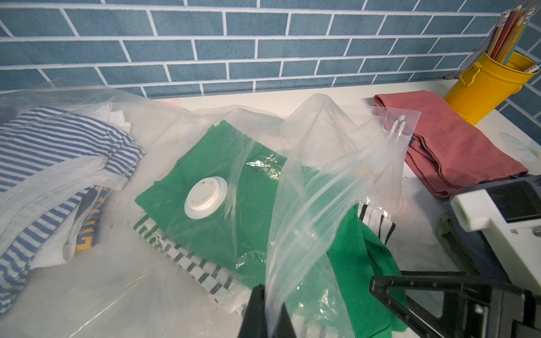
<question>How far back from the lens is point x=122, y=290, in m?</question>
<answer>0.217m from the camera.</answer>
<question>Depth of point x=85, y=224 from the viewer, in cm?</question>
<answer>Approximately 23.8cm.</answer>
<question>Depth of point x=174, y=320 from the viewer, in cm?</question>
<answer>Somewhere near 20.6cm.</answer>
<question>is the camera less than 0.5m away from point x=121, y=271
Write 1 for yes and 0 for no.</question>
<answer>1</answer>
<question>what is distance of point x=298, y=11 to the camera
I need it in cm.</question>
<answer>Depth: 35.7cm.</answer>
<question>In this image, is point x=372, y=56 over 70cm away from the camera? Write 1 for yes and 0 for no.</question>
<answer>0</answer>
